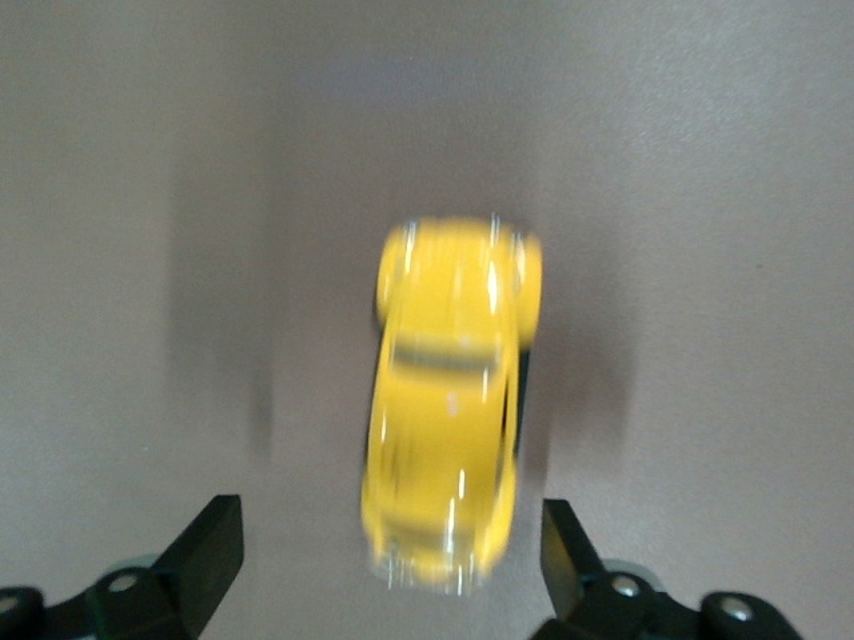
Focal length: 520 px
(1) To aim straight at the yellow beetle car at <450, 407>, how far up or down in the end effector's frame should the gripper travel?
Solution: You need 42mm up.
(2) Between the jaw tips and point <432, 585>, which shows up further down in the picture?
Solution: In the picture, point <432, 585> appears further down.
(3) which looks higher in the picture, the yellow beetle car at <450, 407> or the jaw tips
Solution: In the picture, the yellow beetle car at <450, 407> appears higher than the jaw tips.
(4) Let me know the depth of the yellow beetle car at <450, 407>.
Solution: Close to 129mm.
